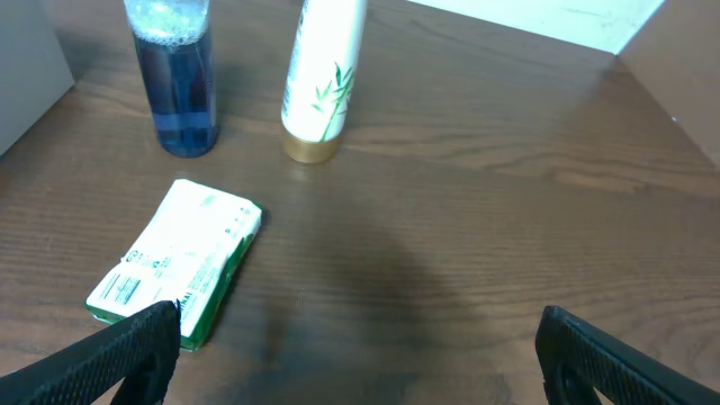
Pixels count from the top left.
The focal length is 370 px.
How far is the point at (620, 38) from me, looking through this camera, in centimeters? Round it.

60 centimeters.

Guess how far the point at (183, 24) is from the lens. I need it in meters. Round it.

0.20 meters.

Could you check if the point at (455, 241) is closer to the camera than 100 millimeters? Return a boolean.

False

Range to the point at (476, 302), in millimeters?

252 millimeters.

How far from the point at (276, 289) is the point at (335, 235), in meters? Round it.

0.06 meters.

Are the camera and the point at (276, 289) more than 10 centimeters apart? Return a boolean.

True

